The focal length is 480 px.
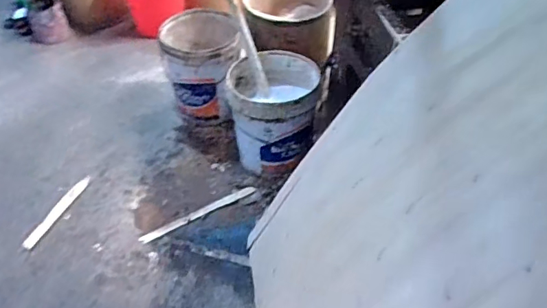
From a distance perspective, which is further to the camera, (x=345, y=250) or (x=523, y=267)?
(x=345, y=250)

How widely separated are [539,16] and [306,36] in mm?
970

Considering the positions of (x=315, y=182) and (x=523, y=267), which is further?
(x=315, y=182)

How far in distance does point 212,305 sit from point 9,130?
1.01 meters

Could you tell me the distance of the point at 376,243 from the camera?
96.9cm

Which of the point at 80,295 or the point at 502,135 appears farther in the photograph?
the point at 80,295

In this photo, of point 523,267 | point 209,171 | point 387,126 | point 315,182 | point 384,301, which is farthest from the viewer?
point 209,171

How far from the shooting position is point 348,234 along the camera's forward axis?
105.4cm

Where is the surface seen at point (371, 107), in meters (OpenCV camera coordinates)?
(0.218, -0.103, 1.080)

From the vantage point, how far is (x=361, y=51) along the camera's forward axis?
50.40 inches

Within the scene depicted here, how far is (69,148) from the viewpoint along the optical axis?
1.72 metres

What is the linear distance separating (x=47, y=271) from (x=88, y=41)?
1.13 meters

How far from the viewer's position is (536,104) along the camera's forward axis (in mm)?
780

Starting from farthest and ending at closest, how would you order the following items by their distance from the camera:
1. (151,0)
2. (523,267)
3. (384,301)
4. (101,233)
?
(151,0) → (101,233) → (384,301) → (523,267)

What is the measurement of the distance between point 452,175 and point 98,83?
154.6 centimetres

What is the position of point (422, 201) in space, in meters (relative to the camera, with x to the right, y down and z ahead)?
(0.278, 0.087, 0.900)

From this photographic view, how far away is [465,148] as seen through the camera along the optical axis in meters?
0.86

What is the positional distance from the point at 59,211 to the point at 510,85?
4.408ft

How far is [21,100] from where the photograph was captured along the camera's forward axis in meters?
1.88

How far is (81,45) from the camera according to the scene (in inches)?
83.54

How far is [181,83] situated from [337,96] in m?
0.56

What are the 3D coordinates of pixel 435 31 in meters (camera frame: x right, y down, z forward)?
(0.328, -0.247, 0.983)

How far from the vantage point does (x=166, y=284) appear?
4.572 feet
